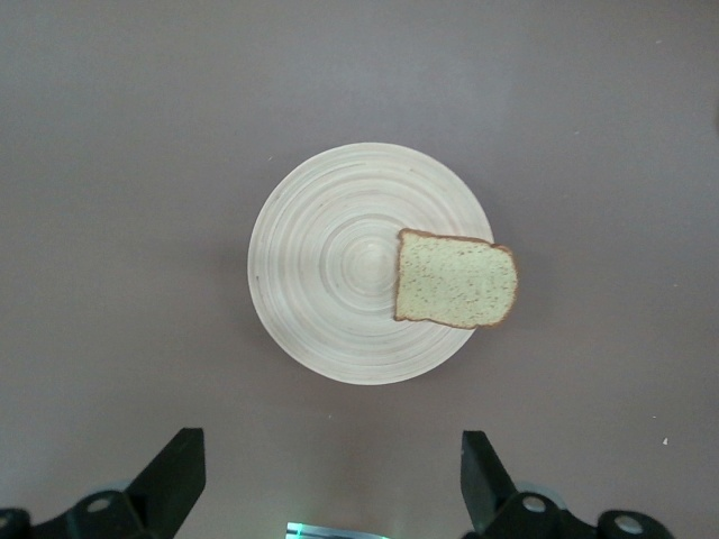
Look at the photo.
Q: In the wrist camera, up or down from the end effector centerline, how far is the bread at (455, 282)?
A: up: 2.2 cm
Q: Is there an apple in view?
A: no
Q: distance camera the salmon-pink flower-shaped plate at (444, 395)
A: no salmon-pink flower-shaped plate visible
Q: Tell me how the hand must move, in its own frame, to be at the plate at (326, 270).
A: left: 3.7 cm / up: 3.4 cm / forward: 39.4 cm
